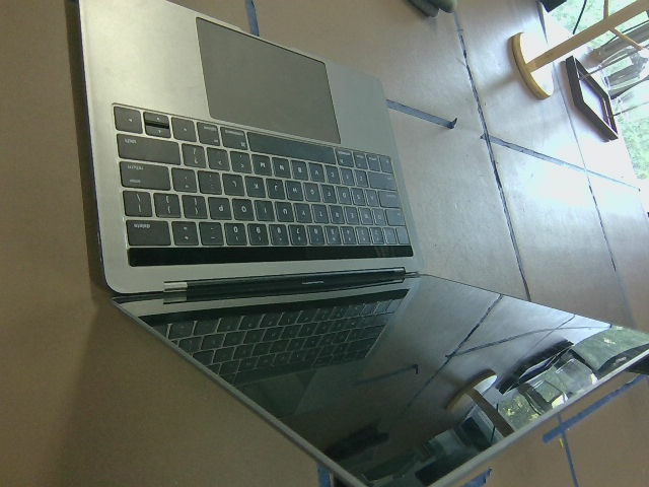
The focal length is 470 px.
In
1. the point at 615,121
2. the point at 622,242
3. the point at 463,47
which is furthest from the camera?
the point at 615,121

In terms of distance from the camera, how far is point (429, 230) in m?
0.51

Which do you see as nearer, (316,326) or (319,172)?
(316,326)

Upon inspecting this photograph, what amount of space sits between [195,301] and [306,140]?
0.18 metres

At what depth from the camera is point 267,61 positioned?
40.2 cm

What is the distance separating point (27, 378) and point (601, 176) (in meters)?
1.11

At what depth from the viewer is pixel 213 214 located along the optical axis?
32.5 centimetres

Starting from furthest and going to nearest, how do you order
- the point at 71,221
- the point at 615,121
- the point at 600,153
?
the point at 615,121, the point at 600,153, the point at 71,221

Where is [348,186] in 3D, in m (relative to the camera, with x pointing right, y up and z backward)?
(0.021, 0.055, -0.430)

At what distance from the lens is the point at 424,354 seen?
0.23m

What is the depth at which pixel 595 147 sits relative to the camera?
1.05m

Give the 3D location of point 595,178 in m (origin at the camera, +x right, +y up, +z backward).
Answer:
(0.569, 0.143, -0.989)

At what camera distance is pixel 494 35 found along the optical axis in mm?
808

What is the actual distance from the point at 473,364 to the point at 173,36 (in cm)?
30.1

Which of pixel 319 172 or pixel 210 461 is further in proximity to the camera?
pixel 319 172

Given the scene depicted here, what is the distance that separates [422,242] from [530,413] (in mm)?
323

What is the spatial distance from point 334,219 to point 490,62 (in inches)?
20.63

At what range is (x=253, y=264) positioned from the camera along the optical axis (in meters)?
0.34

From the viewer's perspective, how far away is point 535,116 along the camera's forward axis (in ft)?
2.75

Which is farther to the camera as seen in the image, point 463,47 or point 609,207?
point 609,207

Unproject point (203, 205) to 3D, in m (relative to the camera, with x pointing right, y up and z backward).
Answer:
(-0.083, 0.028, -0.321)

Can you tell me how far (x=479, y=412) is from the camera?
6.93 inches

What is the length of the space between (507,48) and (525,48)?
5.1 centimetres
